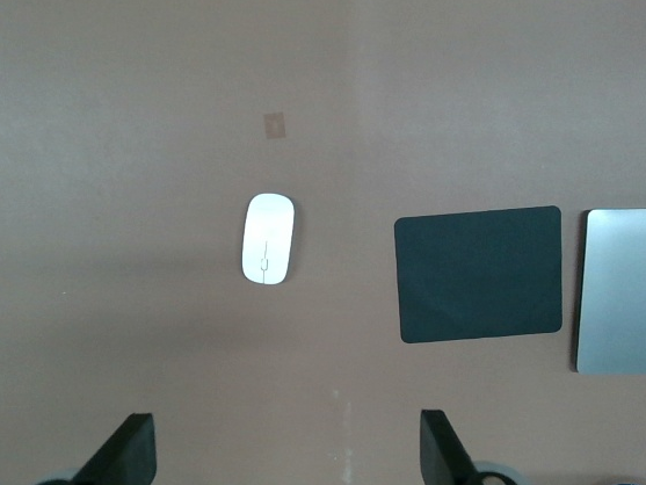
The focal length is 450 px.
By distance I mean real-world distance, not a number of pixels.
[request] How far is it from the spot at pixel (207, 263) over to the spot at pixel (117, 150)?
[reply] Approximately 17.8 cm.
[request] How far is it from the spot at pixel (350, 276) over to the spot at pixel (510, 283)?
[reply] Approximately 20.3 cm.
[request] How far is it from the spot at pixel (509, 465) over to the spot at pixel (24, 472)?
[reply] Approximately 66.5 cm.
[request] For this image, determine the depth of the spot at pixel (117, 150).
[reply] Approximately 55.3 cm.
[request] what depth is the spot at pixel (24, 472) at
[reply] Approximately 60.7 cm.
[request] Estimate the distance from the camera to the spot at pixel (350, 276).
[reply] Approximately 57.1 cm.
[request] From this vantage point, how far off is the spot at pixel (58, 255)?
[reply] Approximately 57.0 cm.
[request] please estimate depth for the spot at pixel (207, 263)
[reply] Approximately 57.1 cm.
